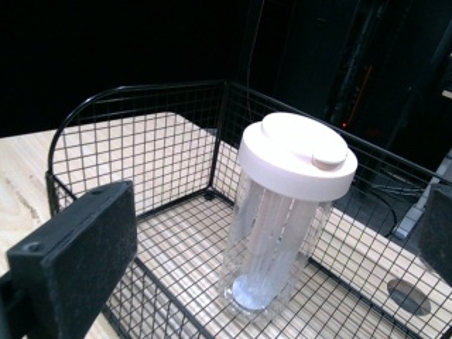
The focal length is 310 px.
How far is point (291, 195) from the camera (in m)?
0.195
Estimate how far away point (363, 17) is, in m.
1.457
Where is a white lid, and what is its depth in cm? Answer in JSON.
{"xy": [298, 158], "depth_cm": 19.3}
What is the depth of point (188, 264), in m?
0.325
